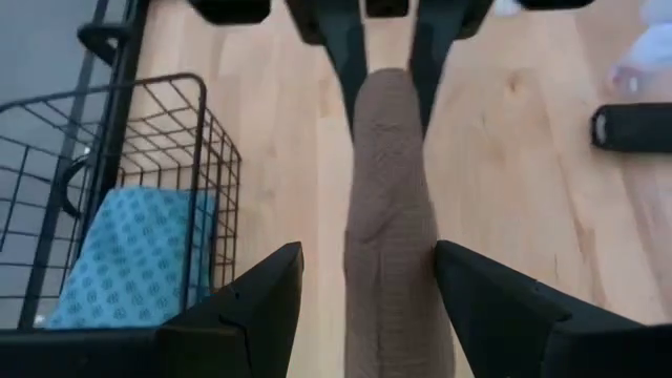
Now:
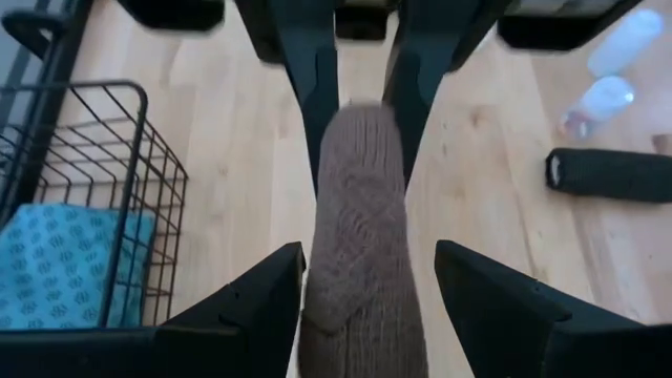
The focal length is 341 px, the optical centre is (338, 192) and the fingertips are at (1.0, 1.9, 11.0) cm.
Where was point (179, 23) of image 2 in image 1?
[237, 18]
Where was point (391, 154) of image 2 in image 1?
[410, 107]
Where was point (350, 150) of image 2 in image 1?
[376, 104]
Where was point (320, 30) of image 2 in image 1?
[353, 11]
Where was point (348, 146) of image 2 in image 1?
[375, 101]
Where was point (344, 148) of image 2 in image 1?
[372, 103]
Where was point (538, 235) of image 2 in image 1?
[583, 196]
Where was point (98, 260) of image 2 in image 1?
[173, 233]
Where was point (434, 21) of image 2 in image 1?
out of view
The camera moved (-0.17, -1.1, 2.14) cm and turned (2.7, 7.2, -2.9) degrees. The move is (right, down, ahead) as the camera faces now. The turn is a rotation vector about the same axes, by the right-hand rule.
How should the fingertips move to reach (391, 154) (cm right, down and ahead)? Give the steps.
Match in image 1: (410, 107)
Lens distortion: small
With the camera's turn undone = (410, 107) rotated by (-2.7, -7.2, 2.9) degrees = (369, 128)
Shift in y = 128 - 154 = -26 px
Pixels from centre = 128 - 192 = -64 px
Depth = (focal length * move down - pixels from centre * move ahead) / shift = (341 * (-1.1) - (-64) * 2.14) / (-26) = (-375.1 - (-136.96)) / (-26) = -238.14 / (-26) = 9.2 cm
Right of the camera = (x - centre x) * depth / focal length = (391 - 338) * 9.2 / 341 = 1.4 cm
Down from the camera = (y - centre y) * depth / focal length = (154 - 192) * 9.2 / 341 = -1.0 cm
From the fingertips = (right, down, depth) - fingertips = (1.4, -1.0, 9.2) - (1.0, 1.9, 11.0) = (0.4, -2.9, -1.8) cm
Between the fingers? no
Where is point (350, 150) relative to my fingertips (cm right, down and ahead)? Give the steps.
Match in image 1: (376, 104)
Lens distortion: small
With the camera's turn undone = (376, 104) rotated by (-2.7, -7.2, 2.9) degrees = (337, 122)
Shift in y = 122 - 150 = -28 px
Pixels from centre = 122 - 192 = -70 px
Depth = (focal length * move down - pixels from centre * move ahead) / shift = (341 * (-1.1) - (-70) * 2.14) / (-28) = (-375.1 - (-149.8)) / (-28) = -225.3 / (-28) = 8.0 cm
Right of the camera = (x - centre x) * depth / focal length = (350 - 338) * 8.0 / 341 = 0.3 cm
Down from the camera = (y - centre y) * depth / focal length = (150 - 192) * 8.0 / 341 = -1.0 cm
From the fingertips = (right, down, depth) - fingertips = (0.3, -1.0, 8.0) - (1.0, 1.9, 11.0) = (-0.7, -2.9, -3.0) cm
Between the fingers? no
